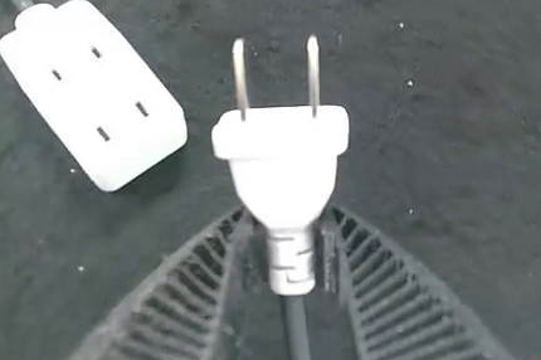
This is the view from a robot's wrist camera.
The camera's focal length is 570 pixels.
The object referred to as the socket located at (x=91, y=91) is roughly 56 mm long.
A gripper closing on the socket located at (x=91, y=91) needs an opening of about 30 mm.
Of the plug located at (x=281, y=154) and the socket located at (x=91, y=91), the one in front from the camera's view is the plug.
